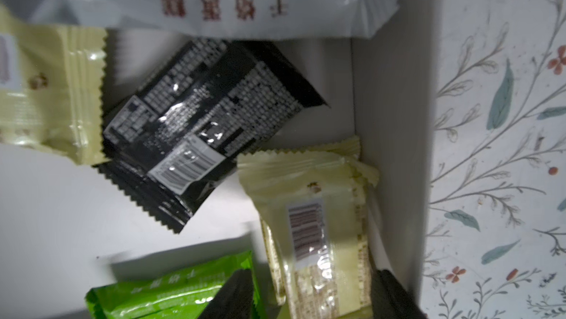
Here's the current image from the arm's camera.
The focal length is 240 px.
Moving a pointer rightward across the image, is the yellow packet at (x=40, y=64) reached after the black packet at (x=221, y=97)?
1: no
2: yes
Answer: 1
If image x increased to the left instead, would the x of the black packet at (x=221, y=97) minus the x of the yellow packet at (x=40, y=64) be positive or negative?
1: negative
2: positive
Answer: 1
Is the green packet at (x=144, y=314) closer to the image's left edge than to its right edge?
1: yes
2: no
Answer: 1
